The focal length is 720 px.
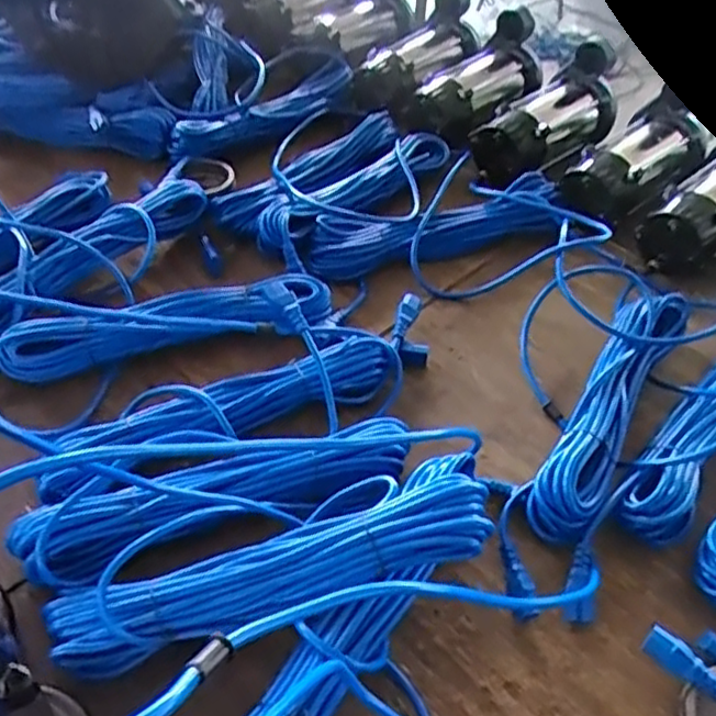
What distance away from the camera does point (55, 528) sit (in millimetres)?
581

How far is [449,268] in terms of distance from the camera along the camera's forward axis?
95.0 centimetres

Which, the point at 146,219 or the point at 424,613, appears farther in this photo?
the point at 146,219

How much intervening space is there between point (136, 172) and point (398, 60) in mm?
479

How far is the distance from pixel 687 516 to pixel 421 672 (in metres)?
0.281

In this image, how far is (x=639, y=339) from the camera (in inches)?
31.02

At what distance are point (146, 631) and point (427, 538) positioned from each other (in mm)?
226

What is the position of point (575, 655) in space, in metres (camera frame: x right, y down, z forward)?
(0.180, 0.245, 0.595)

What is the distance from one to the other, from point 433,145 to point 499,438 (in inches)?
20.16

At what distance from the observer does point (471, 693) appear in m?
0.569

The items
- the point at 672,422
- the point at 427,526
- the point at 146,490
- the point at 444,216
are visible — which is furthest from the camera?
the point at 444,216

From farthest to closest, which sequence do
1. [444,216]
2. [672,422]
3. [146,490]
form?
[444,216] → [672,422] → [146,490]

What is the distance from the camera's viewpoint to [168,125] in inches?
42.48

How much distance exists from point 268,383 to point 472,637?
0.306 meters

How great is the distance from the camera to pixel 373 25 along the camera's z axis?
1.376 meters

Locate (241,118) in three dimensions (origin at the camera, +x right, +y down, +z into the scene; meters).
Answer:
(-0.182, -0.374, 1.122)

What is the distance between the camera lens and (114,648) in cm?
54.7

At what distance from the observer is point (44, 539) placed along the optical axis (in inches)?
22.82

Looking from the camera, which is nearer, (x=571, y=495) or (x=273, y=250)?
(x=571, y=495)

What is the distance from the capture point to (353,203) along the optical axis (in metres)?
1.017

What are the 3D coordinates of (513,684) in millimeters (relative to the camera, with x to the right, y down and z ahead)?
(124, 261, 575)

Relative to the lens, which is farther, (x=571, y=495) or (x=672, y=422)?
(x=672, y=422)

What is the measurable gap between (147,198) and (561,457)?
590 millimetres
